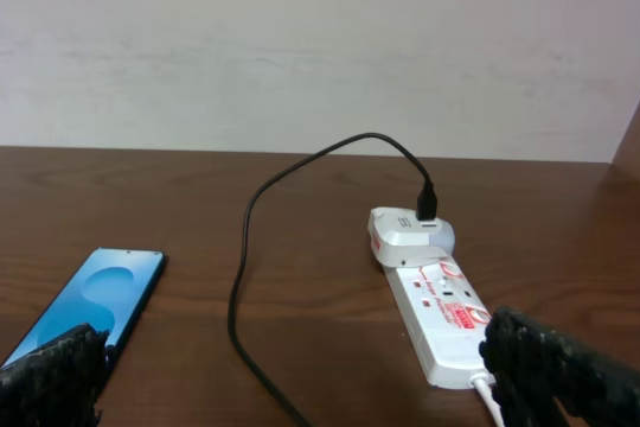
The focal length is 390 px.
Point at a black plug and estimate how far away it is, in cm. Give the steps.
Position in the image: (428, 197)
Endpoints: (426, 180), (426, 220)
Size in the image = 220 - 180 = 40 px
Actual size: about 3.7 cm
Depth = focal length * actual size / size in the image = 390 * 3.7 / 40 = 36.1 cm
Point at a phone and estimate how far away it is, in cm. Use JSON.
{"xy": [101, 300], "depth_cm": 31.2}
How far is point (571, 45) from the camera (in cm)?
53.7
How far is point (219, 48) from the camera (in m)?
0.536
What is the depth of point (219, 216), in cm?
44.5
